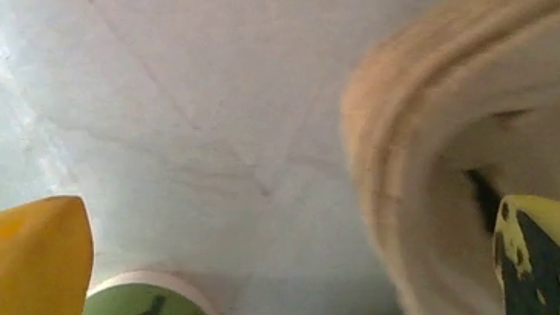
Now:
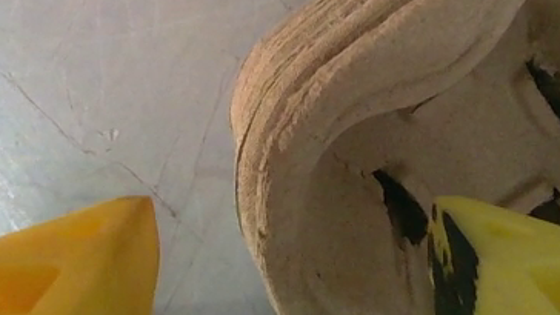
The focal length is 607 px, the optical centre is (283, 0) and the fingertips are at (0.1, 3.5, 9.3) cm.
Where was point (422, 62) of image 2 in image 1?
[541, 73]
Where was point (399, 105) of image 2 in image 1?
[509, 104]
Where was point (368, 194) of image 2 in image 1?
[462, 189]
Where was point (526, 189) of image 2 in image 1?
out of view
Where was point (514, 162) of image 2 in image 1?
out of view
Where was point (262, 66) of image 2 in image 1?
[382, 65]
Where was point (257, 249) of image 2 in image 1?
[377, 217]
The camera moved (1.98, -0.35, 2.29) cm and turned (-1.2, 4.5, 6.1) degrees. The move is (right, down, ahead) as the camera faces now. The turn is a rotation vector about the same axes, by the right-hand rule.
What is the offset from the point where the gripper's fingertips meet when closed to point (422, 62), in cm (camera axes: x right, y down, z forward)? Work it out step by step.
Same point in image 1: (541, 73)
Lens distortion: small
Corrected for the turn = (541, 73) rotated by (1.2, -4.5, -6.1) degrees = (491, 34)
Shift in x = 491 - 422 = 69 px
Pixels from centre = 491 - 283 = 208 px
Depth = (focal length · move right - pixels from centre · move ahead) / shift = (607 · 1.98 - 208 · 2.29) / 69 = (1201.86 - 476.32) / 69 = 725.54 / 69 = 10.5 cm
Right of the camera = (x - centre x) · depth / focal length = (422 - 283) · 10.5 / 607 = 2.4 cm
Down from the camera = (y - centre y) · depth / focal length = (62 - 0) · 10.5 / 607 = 1.1 cm
From the fingertips = (right, down, depth) - fingertips = (2.4, 1.1, 10.5) - (0.1, 3.5, 9.3) = (2.3, -2.4, 1.2) cm
If I closed now, would that point be between the fingertips? no
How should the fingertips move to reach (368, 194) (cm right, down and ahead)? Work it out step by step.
Same point in image 1: (462, 189)
Lens distortion: small
Corrected for the turn = (462, 189) rotated by (1.2, -4.5, -6.1) degrees = (428, 154)
Shift in x = 428 - 368 = 60 px
Pixels from centre = 428 - 283 = 145 px
Depth = (focal length · move right - pixels from centre · move ahead) / shift = (607 · 1.98 - 145 · 2.29) / 60 = (1201.86 - 332.05) / 60 = 869.81 / 60 = 14.5 cm
Right of the camera = (x - centre x) · depth / focal length = (368 - 283) · 14.5 / 607 = 2.0 cm
Down from the camera = (y - centre y) · depth / focal length = (194 - 0) · 14.5 / 607 = 4.6 cm
From the fingertips = (right, down, depth) - fingertips = (2.0, 4.6, 14.5) - (0.1, 3.5, 9.3) = (1.9, 1.1, 5.2) cm
If I closed now, would that point be between the fingertips? no
